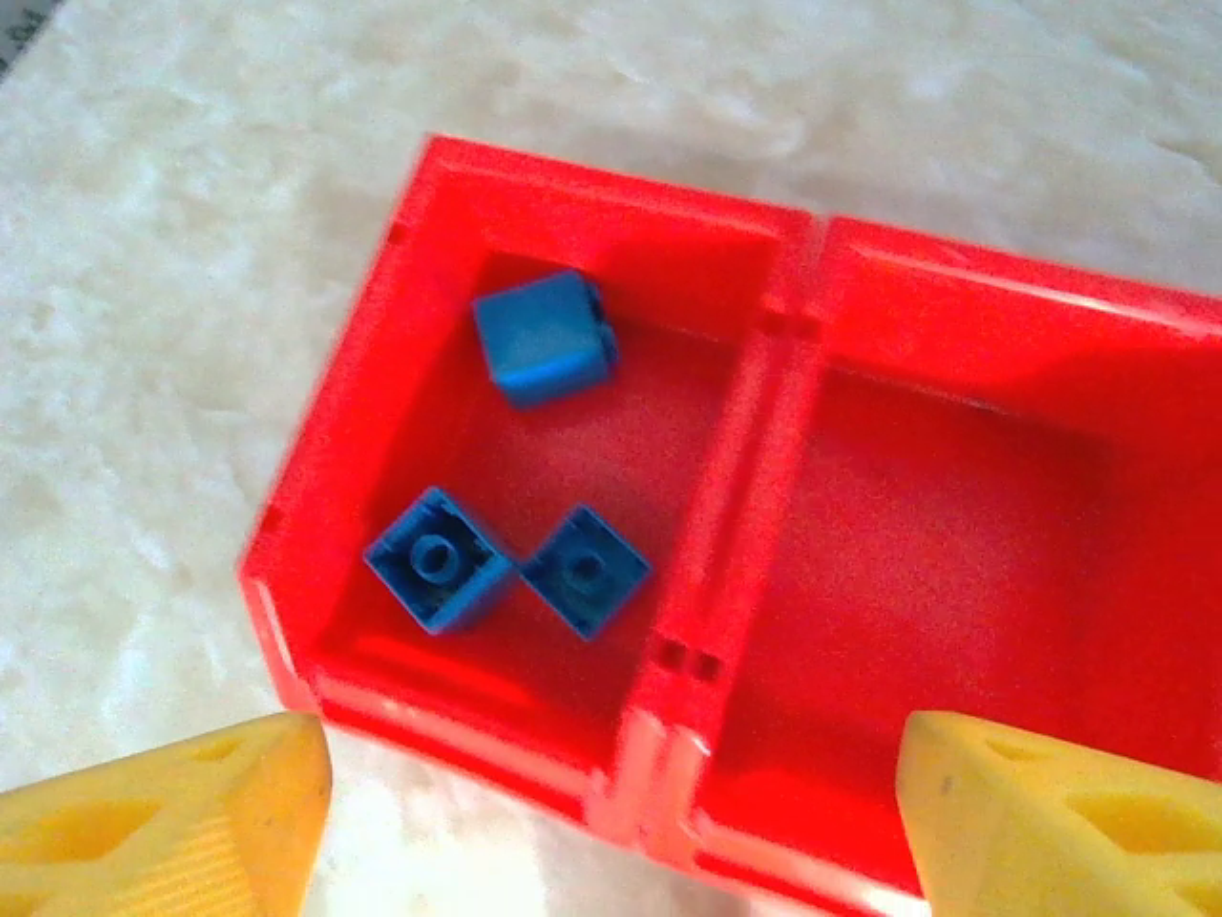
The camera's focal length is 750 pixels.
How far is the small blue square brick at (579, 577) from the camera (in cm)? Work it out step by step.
Physical size ≈ 3.2 cm
Endpoints: (552, 607), (619, 535)
Size in the image = √((619 − 552)² + (607 − 535)²) = 98 px
Depth = focal length × physical size ÷ size in the image = 750 × 3.2 ÷ 98 = 24.5 cm
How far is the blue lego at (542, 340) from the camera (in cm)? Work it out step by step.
Physical size ≈ 4.3 cm
Endpoints: (485, 358), (606, 321)
Size in the image = √((606 − 485)² + (358 − 321)²) = 127 px
Depth = focal length × physical size ÷ size in the image = 750 × 4.3 ÷ 127 = 25.4 cm
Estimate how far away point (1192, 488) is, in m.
0.194
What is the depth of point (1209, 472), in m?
0.188
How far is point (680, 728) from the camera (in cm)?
17.4
